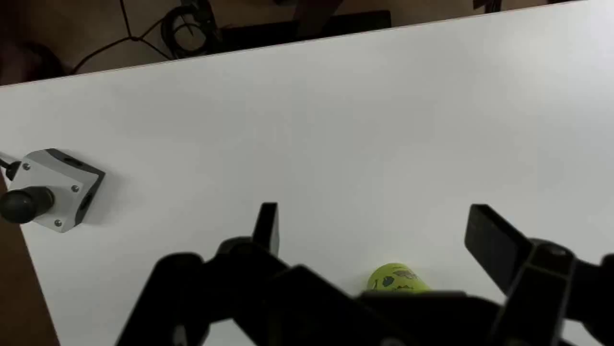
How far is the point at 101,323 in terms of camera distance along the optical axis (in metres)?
0.51

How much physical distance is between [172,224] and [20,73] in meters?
1.01

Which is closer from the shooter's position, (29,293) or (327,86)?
(327,86)

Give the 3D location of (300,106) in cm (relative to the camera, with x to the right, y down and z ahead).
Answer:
(-1.3, -9.5, 49.5)

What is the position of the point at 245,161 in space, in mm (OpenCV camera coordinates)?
(-90, -18, 498)

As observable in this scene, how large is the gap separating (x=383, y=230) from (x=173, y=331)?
488 millimetres

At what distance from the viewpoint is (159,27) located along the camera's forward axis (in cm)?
123.3

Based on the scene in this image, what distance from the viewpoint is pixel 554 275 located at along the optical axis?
0.10m

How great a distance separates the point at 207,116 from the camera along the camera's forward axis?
1.576 ft

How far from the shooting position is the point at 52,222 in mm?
437

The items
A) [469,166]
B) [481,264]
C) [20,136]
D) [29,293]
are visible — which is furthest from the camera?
[29,293]

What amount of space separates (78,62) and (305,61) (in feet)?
3.64

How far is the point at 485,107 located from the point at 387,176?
0.18 m

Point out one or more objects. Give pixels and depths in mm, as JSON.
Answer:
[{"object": "grey box", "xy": [64, 187], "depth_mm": 428}, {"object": "round black knob", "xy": [21, 206], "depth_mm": 393}]

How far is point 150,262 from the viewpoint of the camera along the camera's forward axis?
1.653ft

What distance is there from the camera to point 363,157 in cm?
52.0

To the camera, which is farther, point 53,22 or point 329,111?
point 53,22

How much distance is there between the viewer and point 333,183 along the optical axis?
0.52 m
